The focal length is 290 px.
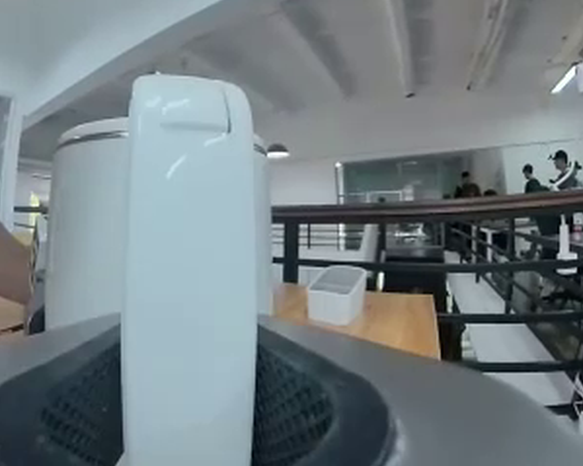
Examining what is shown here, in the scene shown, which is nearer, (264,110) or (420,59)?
(420,59)

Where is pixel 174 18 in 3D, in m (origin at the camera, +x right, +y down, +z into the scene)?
(-0.652, -1.335, 1.421)

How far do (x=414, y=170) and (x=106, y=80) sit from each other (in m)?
6.34

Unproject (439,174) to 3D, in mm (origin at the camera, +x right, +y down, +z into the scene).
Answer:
(3242, -1131, 6444)

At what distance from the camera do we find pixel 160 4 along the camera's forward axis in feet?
4.83

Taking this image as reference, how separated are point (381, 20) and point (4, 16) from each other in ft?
17.09

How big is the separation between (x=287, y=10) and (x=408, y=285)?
16.572ft

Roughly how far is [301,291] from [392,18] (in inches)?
172.63

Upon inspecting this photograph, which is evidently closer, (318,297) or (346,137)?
(318,297)

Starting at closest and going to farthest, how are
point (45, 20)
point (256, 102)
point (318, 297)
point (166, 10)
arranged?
1. point (318, 297)
2. point (166, 10)
3. point (45, 20)
4. point (256, 102)

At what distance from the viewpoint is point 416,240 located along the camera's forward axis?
7.92 m

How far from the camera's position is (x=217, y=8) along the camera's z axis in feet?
4.42

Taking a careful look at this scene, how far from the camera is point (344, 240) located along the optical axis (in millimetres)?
7231

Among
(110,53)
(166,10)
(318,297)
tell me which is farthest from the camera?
(110,53)

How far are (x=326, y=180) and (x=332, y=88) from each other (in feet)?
6.88

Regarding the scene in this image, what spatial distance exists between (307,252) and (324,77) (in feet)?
13.12

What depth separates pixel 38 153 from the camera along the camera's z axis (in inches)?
163.44

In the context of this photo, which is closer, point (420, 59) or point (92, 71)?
point (92, 71)

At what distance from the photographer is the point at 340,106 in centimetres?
666.7

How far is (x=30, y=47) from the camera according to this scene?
7.163 ft

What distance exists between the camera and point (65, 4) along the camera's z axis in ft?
6.69

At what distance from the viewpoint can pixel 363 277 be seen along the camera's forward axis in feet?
2.22

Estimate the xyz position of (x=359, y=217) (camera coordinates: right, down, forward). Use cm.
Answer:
(26.5, -5.6, 119.8)
